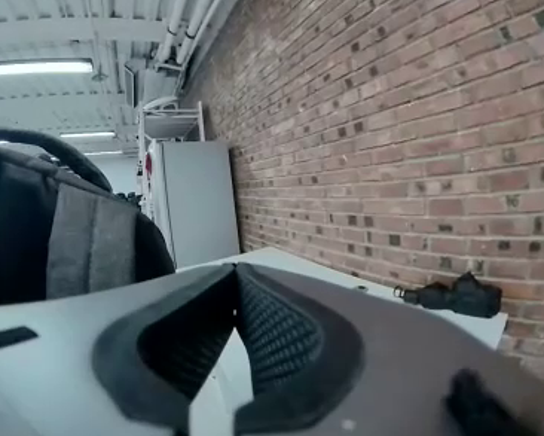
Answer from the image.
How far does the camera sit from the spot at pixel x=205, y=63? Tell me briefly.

Approximately 72.2 inches.

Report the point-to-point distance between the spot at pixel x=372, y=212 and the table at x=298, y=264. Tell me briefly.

Around 18.9 inches.

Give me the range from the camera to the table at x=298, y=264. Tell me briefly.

45.7 inches from the camera.

